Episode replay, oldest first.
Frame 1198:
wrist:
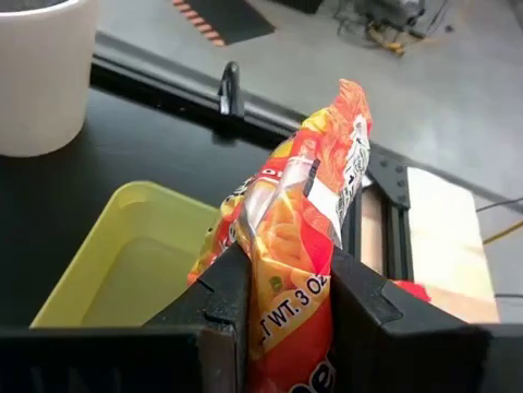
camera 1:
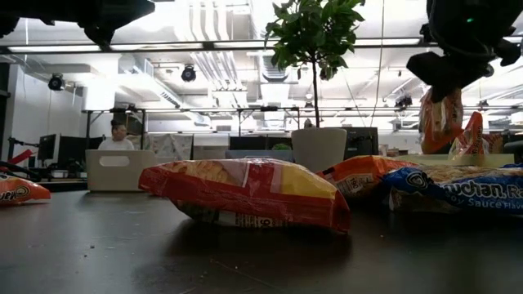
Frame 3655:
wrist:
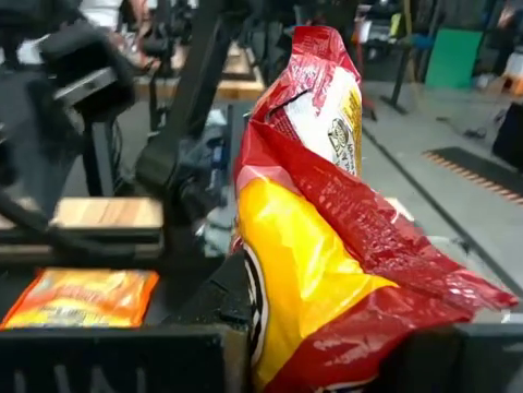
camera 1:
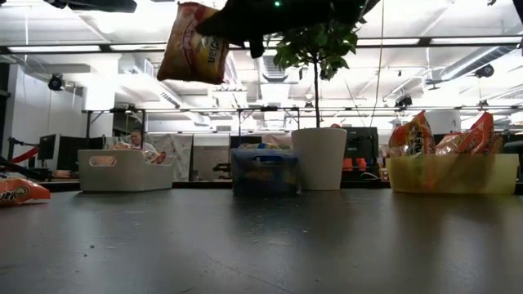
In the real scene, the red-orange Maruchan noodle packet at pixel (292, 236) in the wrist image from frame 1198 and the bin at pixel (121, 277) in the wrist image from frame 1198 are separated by 0.214 metres, point to point.
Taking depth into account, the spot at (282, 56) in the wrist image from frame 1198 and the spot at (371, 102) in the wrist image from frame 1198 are 0.572 metres apart.
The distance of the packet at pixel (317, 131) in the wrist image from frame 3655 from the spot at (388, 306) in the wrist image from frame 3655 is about 0.052 metres.
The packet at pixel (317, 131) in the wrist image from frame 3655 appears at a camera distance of 0.099 metres.
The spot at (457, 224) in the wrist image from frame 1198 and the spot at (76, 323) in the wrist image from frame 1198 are 0.400 metres apart.
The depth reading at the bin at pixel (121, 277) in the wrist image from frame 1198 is 0.260 metres.
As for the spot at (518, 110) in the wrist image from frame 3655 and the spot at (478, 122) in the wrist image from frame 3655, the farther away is the spot at (478, 122) in the wrist image from frame 3655.
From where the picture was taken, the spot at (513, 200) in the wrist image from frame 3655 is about 2.404 metres away.
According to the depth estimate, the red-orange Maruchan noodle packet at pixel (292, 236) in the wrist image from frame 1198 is 0.083 metres from the camera.
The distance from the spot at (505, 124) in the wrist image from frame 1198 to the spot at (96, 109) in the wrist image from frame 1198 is 2.791 metres.
